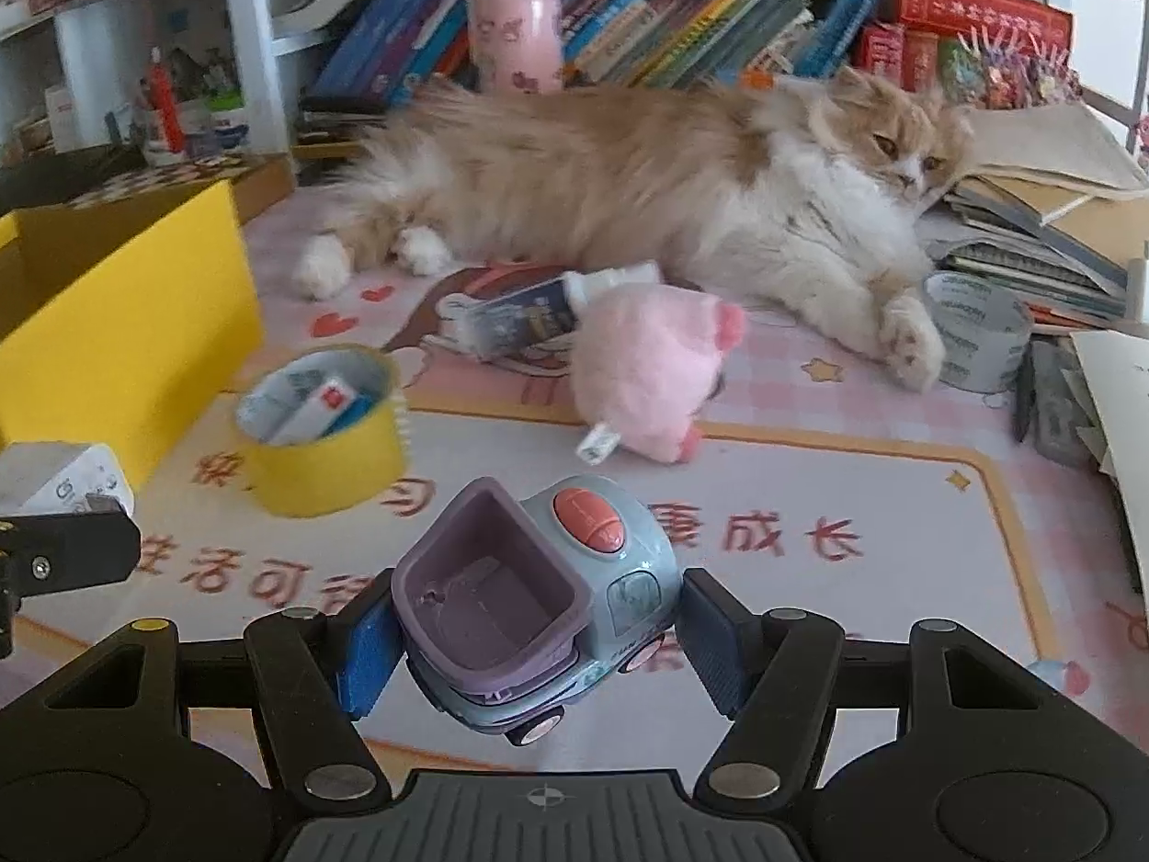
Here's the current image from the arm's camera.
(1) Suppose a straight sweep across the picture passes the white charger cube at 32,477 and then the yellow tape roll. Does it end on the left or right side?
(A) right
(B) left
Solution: (A) right
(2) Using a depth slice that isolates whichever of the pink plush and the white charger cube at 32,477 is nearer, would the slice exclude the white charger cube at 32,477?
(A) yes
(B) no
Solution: (B) no
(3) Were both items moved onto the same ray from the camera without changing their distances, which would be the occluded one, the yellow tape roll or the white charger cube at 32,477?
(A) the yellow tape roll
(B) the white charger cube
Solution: (A) the yellow tape roll
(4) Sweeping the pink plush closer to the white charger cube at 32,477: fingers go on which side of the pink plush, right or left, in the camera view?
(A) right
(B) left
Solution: (A) right
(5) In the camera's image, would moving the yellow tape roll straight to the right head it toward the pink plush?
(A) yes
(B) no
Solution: (A) yes
